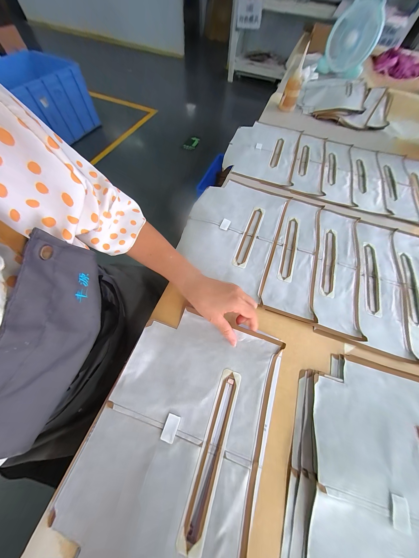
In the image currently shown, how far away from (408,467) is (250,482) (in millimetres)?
219

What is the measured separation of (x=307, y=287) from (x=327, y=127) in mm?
772

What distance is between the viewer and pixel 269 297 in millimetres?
364

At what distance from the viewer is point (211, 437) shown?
262 millimetres

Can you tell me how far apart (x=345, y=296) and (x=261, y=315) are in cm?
19.5

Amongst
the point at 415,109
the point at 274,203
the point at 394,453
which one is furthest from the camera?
the point at 415,109

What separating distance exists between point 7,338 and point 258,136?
80.0 cm

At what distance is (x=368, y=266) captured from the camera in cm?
41.4

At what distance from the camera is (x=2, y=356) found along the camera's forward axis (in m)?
0.15

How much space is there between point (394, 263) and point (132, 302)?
652mm

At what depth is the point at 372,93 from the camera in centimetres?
71.8

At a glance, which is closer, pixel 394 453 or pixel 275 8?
pixel 394 453

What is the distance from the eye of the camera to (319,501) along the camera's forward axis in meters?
0.23

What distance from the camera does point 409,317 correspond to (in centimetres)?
36.5

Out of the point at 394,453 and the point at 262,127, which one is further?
the point at 262,127

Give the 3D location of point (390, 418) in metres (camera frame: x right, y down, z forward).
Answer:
(0.280, 0.216, 0.273)

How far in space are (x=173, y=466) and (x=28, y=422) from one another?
0.614 feet

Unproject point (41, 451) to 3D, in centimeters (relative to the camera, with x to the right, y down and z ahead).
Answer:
(-29.8, 30.5, 31.1)

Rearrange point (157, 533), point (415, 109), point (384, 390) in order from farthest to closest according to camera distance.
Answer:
point (415, 109) > point (384, 390) > point (157, 533)

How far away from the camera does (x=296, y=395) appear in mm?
295

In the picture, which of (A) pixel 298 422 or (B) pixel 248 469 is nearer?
(B) pixel 248 469

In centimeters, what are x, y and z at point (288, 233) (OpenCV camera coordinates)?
(20.0, -11.4, 44.7)

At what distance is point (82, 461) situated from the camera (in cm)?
24.1
